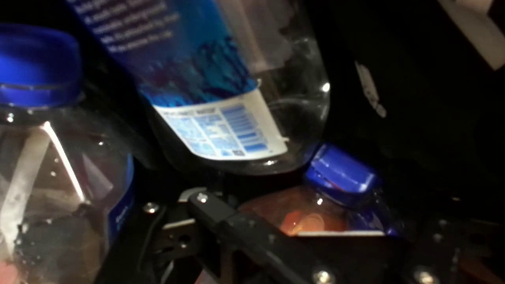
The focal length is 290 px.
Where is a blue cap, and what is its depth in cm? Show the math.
Position in the image: (35, 65)
Endpoints: (41, 27), (41, 109)
Size in the image = 109 - 27 = 82 px
True size ≈ 2.7 cm
Depth = focal length * true size / size in the image = 290 * 2.7 / 82 = 9.5 cm
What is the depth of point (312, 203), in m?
0.15
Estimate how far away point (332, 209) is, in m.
0.15
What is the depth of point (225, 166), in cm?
12.1
